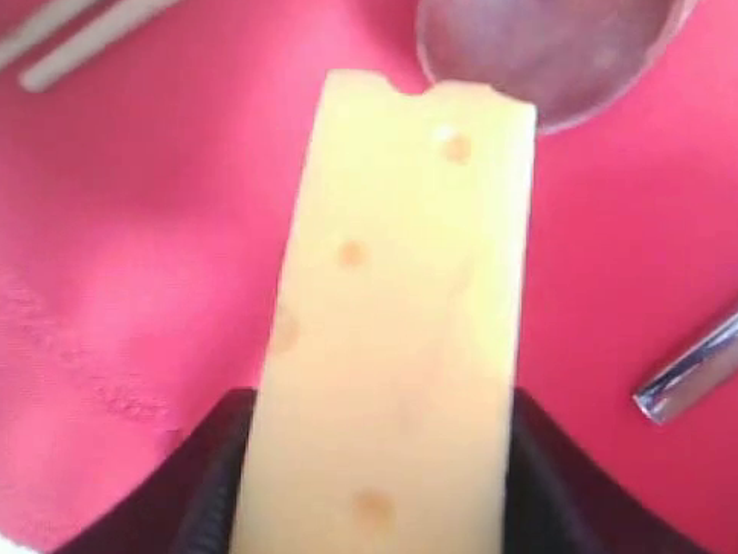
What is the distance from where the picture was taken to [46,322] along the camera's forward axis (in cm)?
17.6

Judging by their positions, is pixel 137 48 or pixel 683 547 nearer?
pixel 683 547

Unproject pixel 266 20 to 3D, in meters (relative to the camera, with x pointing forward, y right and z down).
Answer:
(0.152, -0.021, -0.053)

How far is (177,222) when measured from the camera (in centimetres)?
16.7

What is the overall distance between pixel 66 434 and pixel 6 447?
1.5 cm

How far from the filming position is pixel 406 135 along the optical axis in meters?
0.108

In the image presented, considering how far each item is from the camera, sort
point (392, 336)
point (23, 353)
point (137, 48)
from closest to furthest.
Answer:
point (392, 336)
point (137, 48)
point (23, 353)

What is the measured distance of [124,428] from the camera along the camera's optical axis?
0.180 m

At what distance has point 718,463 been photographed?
16.9 centimetres

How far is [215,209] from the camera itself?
0.543 ft

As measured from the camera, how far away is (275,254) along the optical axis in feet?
0.547

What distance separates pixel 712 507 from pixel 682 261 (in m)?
0.057

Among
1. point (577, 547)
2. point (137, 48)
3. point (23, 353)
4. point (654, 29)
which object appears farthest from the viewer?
point (23, 353)

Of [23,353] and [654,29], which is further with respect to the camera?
[23,353]

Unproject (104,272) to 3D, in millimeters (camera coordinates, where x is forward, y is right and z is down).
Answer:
(172, -60, -1)

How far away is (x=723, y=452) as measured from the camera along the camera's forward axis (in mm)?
168

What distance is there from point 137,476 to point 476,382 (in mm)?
115

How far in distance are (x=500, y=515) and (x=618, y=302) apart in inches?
3.26

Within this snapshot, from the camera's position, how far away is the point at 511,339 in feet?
0.321

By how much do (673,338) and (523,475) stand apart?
0.085 m

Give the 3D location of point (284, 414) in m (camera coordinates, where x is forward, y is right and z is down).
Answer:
(0.094, -0.010, 0.017)

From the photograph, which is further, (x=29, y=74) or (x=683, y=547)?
(x=29, y=74)

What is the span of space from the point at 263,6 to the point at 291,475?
0.328 feet
